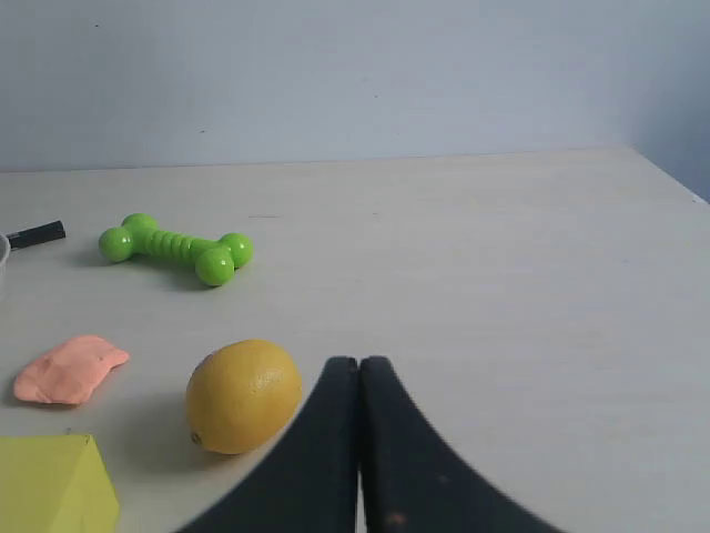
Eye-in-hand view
Operator: Looking at this photo, what's the depth of the spot at pixel (x=83, y=61)? Roughly is fine. Don't use digits.
Robot: Six hundred two millimetres
Operator: Pick the farther one: the spot at pixel (x=127, y=381) or the lemon at pixel (x=244, y=394).
Robot: The spot at pixel (x=127, y=381)
Operator: Give me the depth of the spot at pixel (x=498, y=260). Roughly is fine. Don't use digits.
Robot: Four hundred ninety-two millimetres
Operator: Estimate the extra distance from the camera to the spot at pixel (x=290, y=211) compared with the spot at pixel (x=540, y=261). Roughly is fine. Don't use digits.
Robot: Eighty-five millimetres
Operator: What's the z-distance of the spot at pixel (x=464, y=57) from the camera? Roughly is fine. Don't use digits.
Robot: Six hundred twenty-seven millimetres
